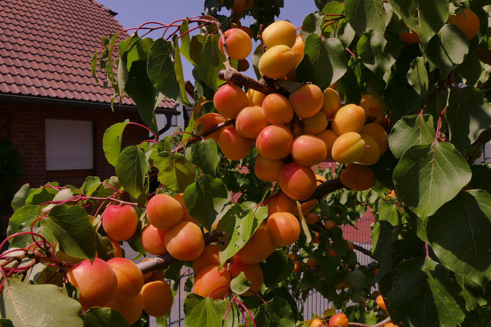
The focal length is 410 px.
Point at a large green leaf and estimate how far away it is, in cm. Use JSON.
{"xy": [429, 176], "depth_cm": 39.4}
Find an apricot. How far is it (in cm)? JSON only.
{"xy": [94, 282], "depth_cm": 38.8}
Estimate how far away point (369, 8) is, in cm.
43.3
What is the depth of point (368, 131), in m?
0.477
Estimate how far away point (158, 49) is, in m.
0.495
